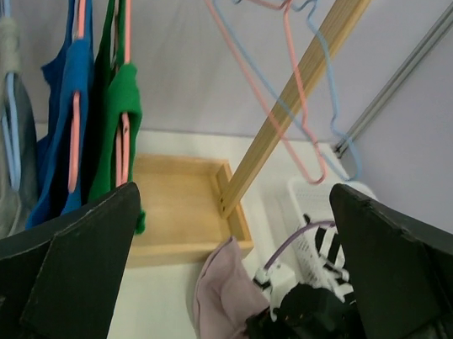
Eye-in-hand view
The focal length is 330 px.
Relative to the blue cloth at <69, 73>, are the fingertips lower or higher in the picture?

Lower.

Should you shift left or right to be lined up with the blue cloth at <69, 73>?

Left.

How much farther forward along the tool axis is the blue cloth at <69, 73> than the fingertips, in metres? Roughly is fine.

0.14 m.

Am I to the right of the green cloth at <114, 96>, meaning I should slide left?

Yes.

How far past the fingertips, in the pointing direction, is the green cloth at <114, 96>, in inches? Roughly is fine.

5 in.

